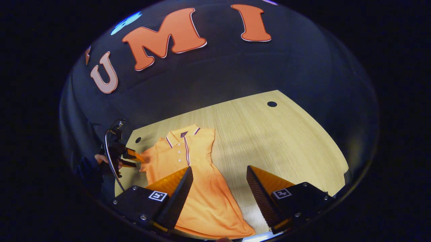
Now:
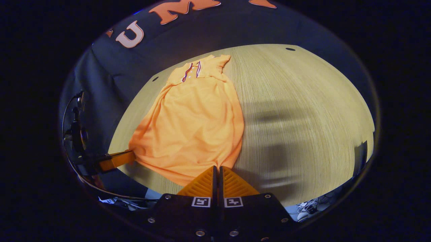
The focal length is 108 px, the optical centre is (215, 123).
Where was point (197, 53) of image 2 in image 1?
[179, 111]
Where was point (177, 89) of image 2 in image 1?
hidden
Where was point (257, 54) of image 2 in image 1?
[242, 125]
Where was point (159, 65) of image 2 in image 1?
[139, 119]
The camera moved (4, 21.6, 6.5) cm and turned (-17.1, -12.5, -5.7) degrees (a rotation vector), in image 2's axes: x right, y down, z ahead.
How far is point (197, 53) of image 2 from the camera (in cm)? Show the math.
In image 1: (179, 111)
Lens distortion: too large to triangulate
Depth by eye ≈ 53.6 cm
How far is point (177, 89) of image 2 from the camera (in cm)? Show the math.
In image 1: hidden, so can't triangulate
Depth by eye ≈ 31.0 cm
